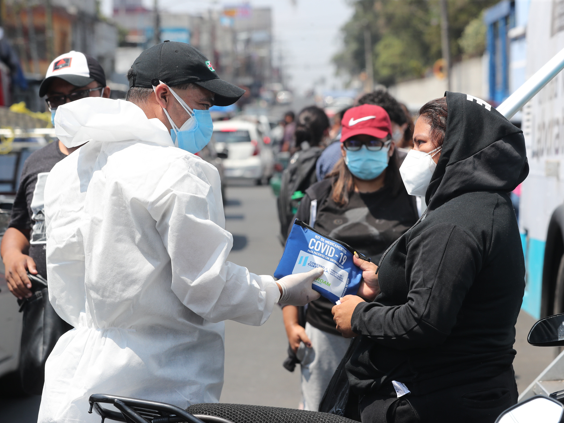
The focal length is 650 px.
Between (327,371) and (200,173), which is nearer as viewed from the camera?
(200,173)

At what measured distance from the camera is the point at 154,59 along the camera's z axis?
6.92ft

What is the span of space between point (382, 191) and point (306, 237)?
34.6 inches

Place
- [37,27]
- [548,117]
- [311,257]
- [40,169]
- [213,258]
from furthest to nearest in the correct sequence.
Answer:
1. [37,27]
2. [548,117]
3. [40,169]
4. [311,257]
5. [213,258]

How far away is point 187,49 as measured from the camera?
2.13 meters

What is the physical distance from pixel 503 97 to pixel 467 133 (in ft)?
66.1

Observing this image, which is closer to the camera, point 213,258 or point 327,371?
point 213,258

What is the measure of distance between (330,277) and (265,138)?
20.0m

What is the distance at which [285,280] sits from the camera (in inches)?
86.8

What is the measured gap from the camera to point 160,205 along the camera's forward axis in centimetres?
183

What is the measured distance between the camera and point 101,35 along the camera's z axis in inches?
1873

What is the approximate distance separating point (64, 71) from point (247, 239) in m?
8.66

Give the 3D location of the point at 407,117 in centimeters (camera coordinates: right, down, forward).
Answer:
(96, -72, 498)

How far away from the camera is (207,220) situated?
6.09 feet

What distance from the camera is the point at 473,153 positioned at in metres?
1.95

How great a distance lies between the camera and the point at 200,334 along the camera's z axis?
2.04m

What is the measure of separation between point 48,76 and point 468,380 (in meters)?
2.44

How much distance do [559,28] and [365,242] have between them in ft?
7.12

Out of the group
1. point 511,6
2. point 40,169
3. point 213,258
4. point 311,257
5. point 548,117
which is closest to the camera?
point 213,258

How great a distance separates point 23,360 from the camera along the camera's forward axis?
2921 millimetres

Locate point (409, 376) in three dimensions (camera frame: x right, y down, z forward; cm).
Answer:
(40, 52, 203)

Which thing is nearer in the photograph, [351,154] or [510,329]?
[510,329]

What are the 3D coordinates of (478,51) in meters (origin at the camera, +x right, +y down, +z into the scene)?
(10.16, -8.24, 33.64)
